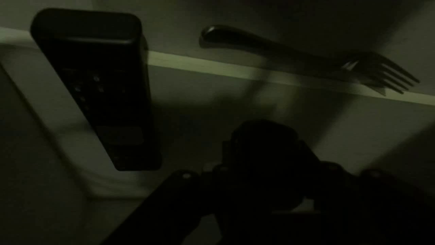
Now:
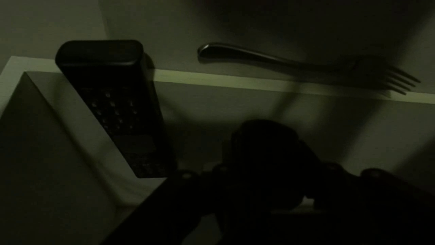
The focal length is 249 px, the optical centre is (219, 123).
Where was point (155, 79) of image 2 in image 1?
[149, 62]
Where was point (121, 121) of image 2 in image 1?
[107, 109]
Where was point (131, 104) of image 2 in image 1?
[122, 90]
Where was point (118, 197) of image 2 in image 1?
[89, 190]
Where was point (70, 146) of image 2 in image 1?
[38, 135]
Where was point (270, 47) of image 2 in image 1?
[278, 34]
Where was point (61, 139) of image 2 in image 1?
[28, 127]
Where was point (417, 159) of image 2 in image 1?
[391, 153]
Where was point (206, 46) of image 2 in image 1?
[212, 28]
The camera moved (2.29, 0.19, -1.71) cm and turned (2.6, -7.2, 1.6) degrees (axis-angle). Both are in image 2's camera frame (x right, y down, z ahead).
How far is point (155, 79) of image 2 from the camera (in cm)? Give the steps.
In image 1: (149, 62)
Lens distortion: small
Corrected for the turn = (149, 62) rotated by (-2.6, 7.2, -1.6) degrees = (181, 77)
Shift in x = 181 - 155 = 26 px
Pixels from centre = 181 - 219 = -38 px
Depth = (focal length × move right - pixels from centre × move ahead) / shift = (249 × 2.29 - (-38) × (-1.71)) / 26 = (570.21 - 64.98) / 26 = 505.23 / 26 = 19.4 cm
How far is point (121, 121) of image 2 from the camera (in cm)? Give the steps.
In image 1: (107, 109)
Lens distortion: small
Corrected for the turn = (107, 109) rotated by (-2.6, 7.2, -1.6) degrees = (143, 123)
Shift in x = 143 - 121 = 22 px
Pixels from centre = 143 - 219 = -76 px
Depth = (focal length × move right - pixels from centre × move ahead) / shift = (249 × 2.29 - (-76) × (-1.71)) / 22 = (570.21 - 129.96) / 22 = 440.25 / 22 = 20.0 cm
